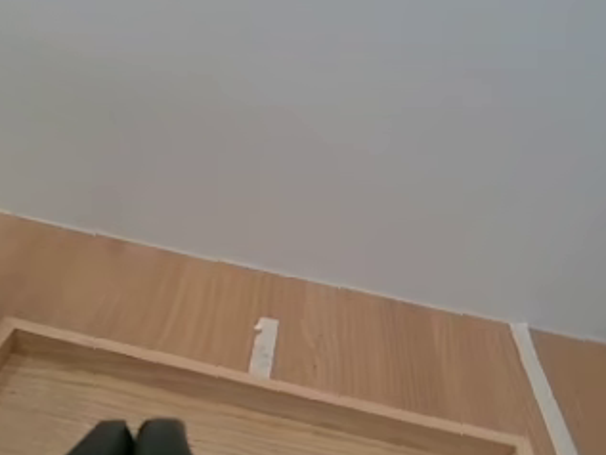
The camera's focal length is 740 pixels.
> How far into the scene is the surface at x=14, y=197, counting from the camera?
About 490 mm
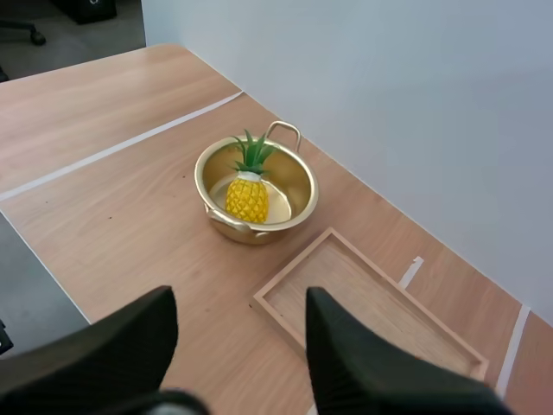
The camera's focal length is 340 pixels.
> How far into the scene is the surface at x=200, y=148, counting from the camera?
About 551 mm
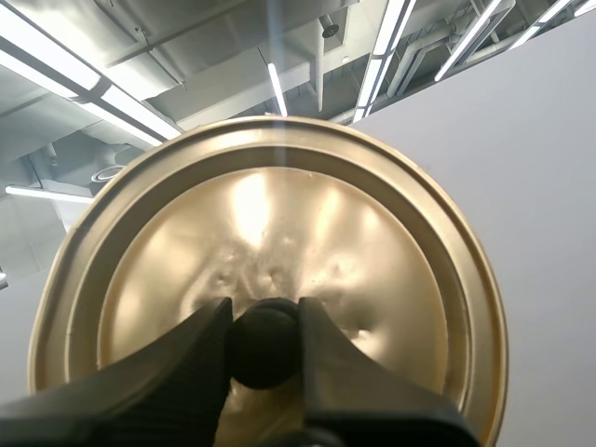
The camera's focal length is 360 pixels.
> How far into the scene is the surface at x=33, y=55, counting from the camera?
About 1080 mm
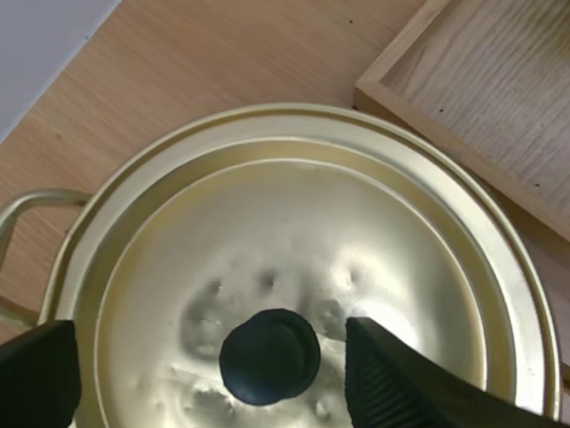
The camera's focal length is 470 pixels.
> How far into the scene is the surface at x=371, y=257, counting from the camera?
About 157 mm
